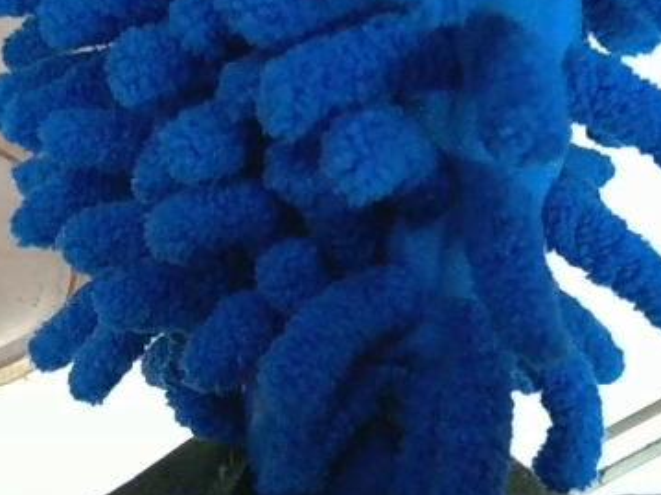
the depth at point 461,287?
About 8.0 cm.
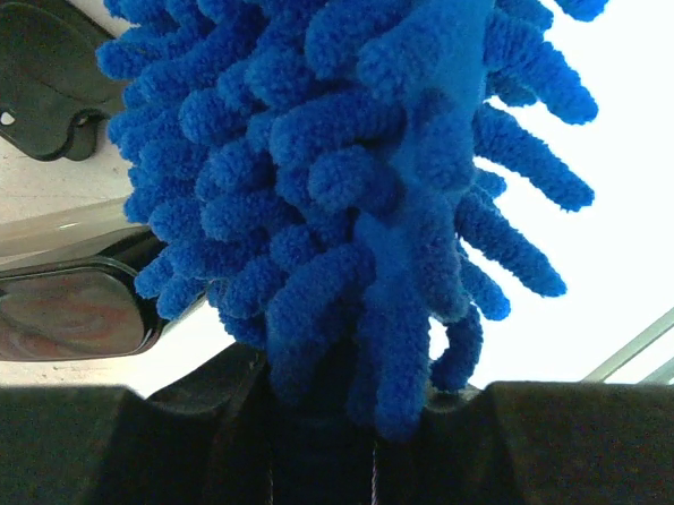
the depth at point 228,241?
About 7.9 cm.
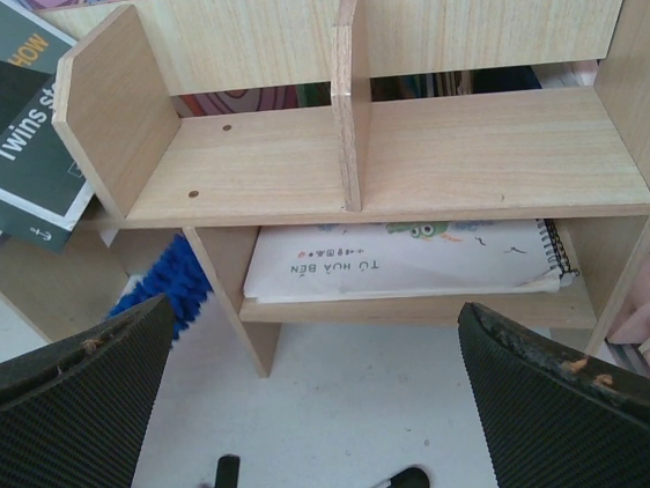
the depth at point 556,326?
About 37.9 cm.
